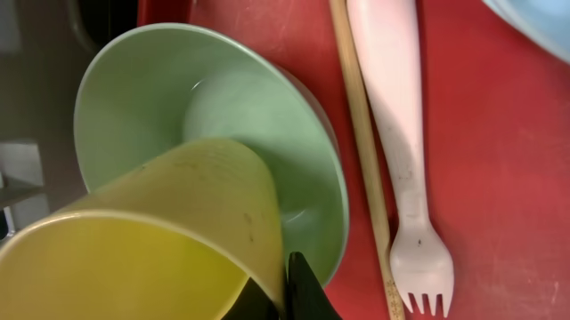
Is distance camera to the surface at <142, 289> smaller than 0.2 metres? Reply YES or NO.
YES.
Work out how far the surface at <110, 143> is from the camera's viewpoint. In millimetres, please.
Approximately 129 millimetres.
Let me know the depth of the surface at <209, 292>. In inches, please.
Approximately 4.5 inches.
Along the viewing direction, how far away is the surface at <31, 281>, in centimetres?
Approximately 7.9 centimetres.
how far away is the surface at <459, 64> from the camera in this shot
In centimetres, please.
Approximately 10.4 centimetres.
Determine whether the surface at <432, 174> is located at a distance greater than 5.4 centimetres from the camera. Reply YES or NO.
YES.
